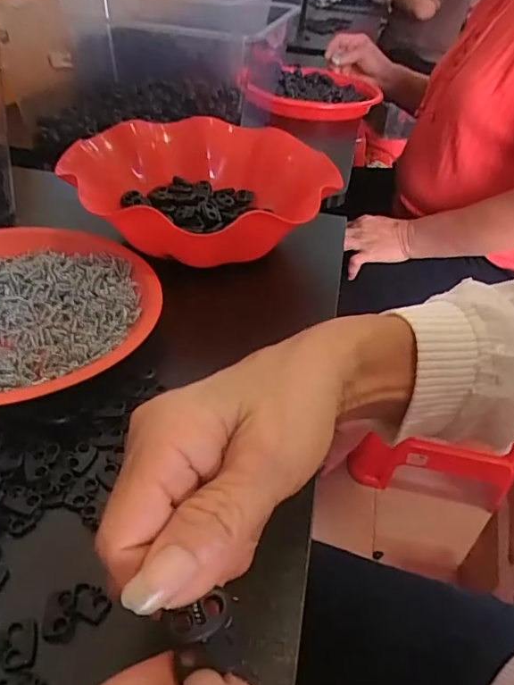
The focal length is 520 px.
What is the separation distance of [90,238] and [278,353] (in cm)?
26.1

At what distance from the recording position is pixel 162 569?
0.507 ft

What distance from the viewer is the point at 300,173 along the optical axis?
1.534ft

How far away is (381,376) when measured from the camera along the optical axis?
0.238 m

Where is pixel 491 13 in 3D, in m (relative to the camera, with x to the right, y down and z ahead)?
(0.375, -0.526, 0.819)

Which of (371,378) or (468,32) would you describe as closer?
(371,378)

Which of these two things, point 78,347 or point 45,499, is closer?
point 45,499

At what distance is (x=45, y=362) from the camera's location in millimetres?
320

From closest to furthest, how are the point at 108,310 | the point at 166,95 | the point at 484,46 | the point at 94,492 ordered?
1. the point at 94,492
2. the point at 108,310
3. the point at 166,95
4. the point at 484,46

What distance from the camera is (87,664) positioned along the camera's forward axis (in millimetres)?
211

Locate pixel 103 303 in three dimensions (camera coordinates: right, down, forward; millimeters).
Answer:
(-106, -27, 358)

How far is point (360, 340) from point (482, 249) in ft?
1.975

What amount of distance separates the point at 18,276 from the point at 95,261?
0.055m

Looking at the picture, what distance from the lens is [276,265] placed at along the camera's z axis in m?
0.552

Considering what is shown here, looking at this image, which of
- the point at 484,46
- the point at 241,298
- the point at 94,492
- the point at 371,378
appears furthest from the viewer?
the point at 484,46

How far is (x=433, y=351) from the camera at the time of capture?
26.7cm

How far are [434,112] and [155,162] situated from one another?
502mm

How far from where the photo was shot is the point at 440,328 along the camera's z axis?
26.7 centimetres

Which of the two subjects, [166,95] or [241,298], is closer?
[241,298]

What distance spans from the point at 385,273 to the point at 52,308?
1.867 feet

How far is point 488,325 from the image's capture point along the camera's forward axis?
0.866 feet

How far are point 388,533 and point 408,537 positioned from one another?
0.132 feet

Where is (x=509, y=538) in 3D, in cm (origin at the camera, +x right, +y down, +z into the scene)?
(39.4, 30.5, 80.3)
